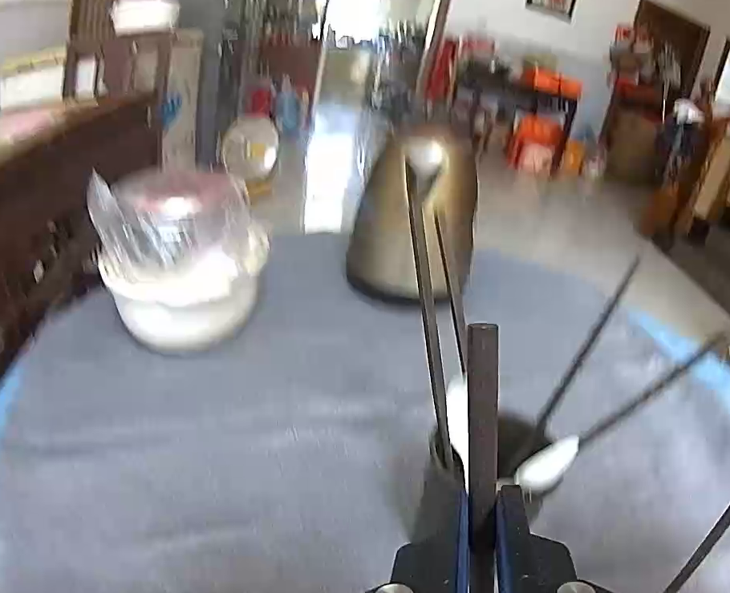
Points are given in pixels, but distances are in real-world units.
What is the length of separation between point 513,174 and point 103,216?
374.1cm

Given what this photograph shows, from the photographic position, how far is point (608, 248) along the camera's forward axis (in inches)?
102.66

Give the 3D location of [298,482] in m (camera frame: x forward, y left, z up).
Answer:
(0.351, 0.054, -0.136)

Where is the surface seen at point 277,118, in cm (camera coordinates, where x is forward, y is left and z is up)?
(397.8, 78.8, 151.9)

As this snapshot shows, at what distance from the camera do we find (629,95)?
13.702ft

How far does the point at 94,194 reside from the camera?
1.331 feet

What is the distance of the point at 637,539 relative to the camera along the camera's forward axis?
310 mm

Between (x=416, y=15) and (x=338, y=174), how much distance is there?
223.6 centimetres

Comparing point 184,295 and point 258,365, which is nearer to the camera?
point 184,295

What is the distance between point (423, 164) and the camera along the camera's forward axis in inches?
19.79

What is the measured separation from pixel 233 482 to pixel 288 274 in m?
0.33

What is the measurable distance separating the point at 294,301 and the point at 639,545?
17.29 inches

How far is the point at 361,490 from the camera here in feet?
1.14

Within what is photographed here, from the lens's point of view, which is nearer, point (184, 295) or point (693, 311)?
point (184, 295)

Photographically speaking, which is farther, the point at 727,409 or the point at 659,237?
the point at 659,237

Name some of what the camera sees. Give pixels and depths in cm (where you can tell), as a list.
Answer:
- dark grey cylindrical utensil holder [436,498]
- counter [170,465]: 35.0 cm
- brass-coloured kettle [382,235]: 54.2 cm
- long dark tapered chopstick [483,401]

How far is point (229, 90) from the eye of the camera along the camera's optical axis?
2.95 metres

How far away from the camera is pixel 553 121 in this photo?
381.1 centimetres
